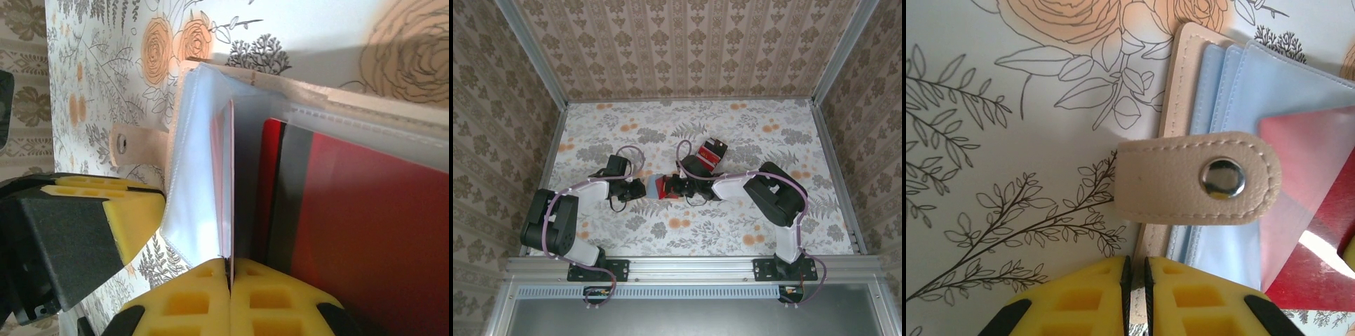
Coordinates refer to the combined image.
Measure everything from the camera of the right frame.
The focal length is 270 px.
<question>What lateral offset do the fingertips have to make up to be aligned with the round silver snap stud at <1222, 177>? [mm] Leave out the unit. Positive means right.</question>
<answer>17</answer>
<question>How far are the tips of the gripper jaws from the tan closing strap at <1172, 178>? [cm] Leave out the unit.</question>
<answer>5</answer>
